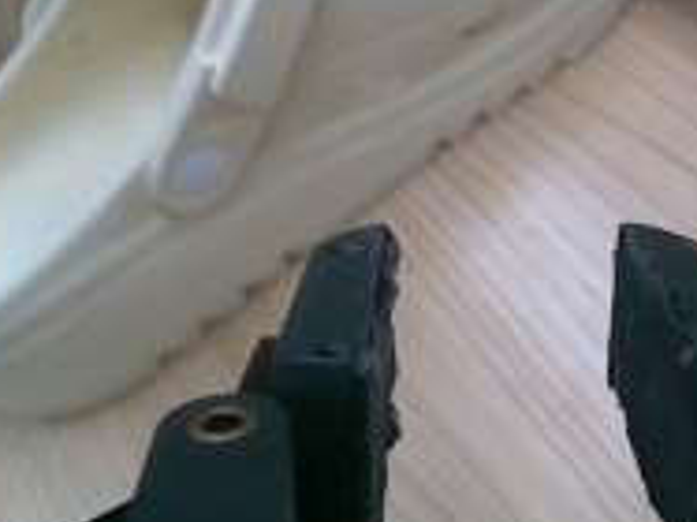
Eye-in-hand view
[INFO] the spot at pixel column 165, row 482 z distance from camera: 2.6 in
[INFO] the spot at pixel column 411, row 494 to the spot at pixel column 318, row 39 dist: 4.6 in
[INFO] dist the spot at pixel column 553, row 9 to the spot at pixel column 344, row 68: 2.8 in
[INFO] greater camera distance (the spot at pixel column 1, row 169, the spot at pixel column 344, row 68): The spot at pixel column 1, row 169
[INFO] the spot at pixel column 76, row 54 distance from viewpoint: 9.8 in
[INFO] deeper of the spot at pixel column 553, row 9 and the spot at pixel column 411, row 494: The spot at pixel column 553, row 9
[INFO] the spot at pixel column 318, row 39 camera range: 8.0 in
